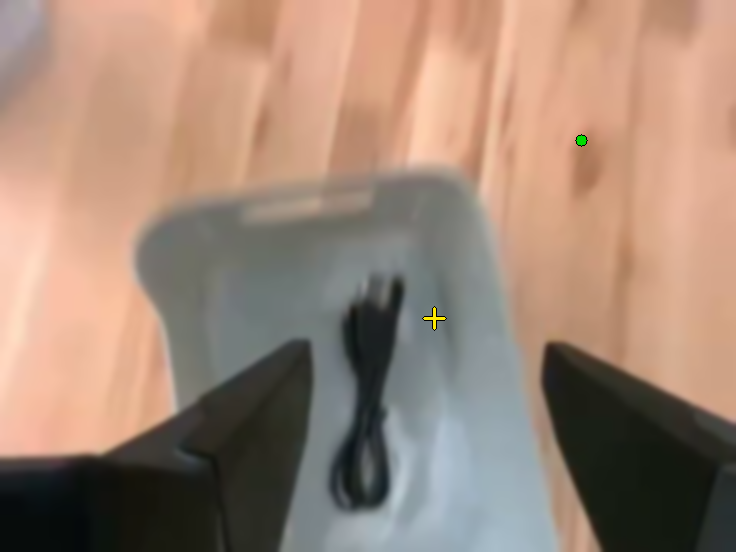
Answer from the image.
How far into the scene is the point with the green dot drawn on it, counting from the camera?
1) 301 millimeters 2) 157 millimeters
1
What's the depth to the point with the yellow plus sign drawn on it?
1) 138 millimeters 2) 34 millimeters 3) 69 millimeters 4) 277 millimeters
4
